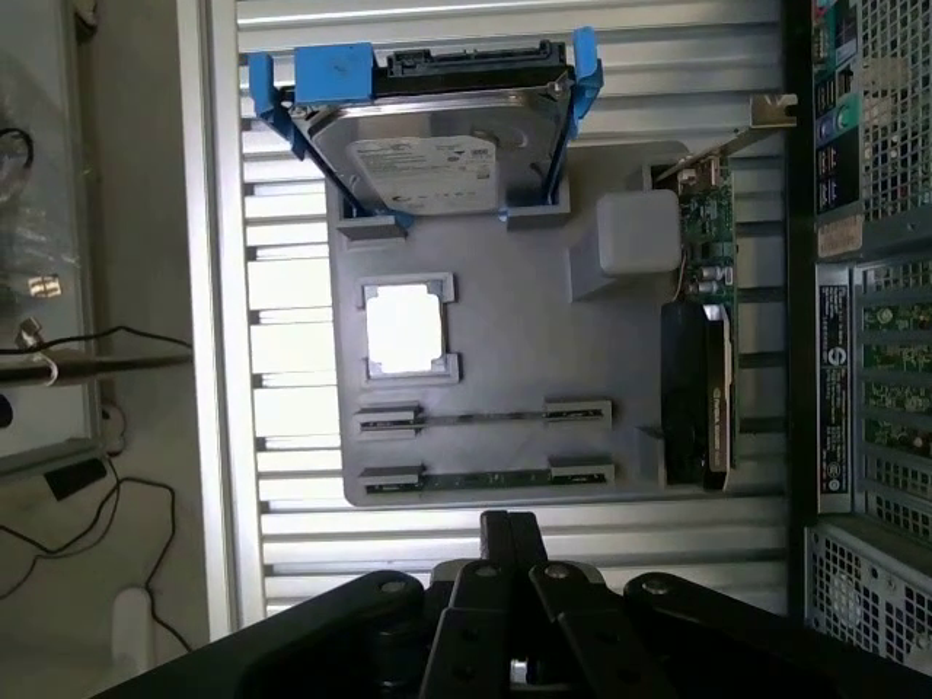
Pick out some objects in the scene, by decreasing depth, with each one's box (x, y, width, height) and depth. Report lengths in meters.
clear plastic bag: [0, 51, 79, 265], 1.082 m
gray plastic tray: [331, 144, 367, 363], 0.341 m
black graphics card: [661, 301, 71, 190], 0.274 m
silver hard drive: [303, 79, 266, 137], 0.238 m
blue drive bracket: [248, 44, 166, 185], 0.190 m
blue drive bracket: [545, 26, 59, 179], 0.187 m

